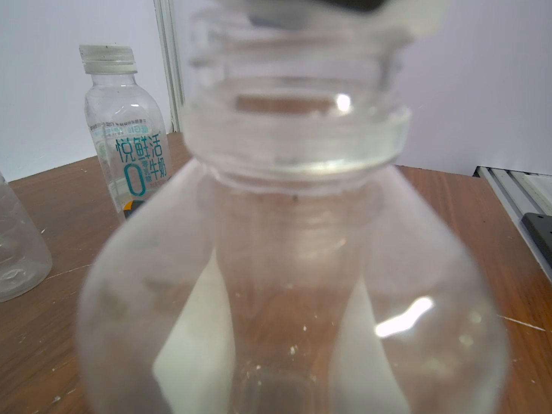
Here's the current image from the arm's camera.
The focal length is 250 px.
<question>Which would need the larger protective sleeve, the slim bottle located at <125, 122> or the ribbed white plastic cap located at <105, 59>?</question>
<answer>the slim bottle</answer>
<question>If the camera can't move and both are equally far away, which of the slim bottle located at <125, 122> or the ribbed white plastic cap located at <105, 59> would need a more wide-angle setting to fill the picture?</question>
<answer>the slim bottle</answer>
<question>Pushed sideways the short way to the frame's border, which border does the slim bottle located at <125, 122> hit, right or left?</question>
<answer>left</answer>
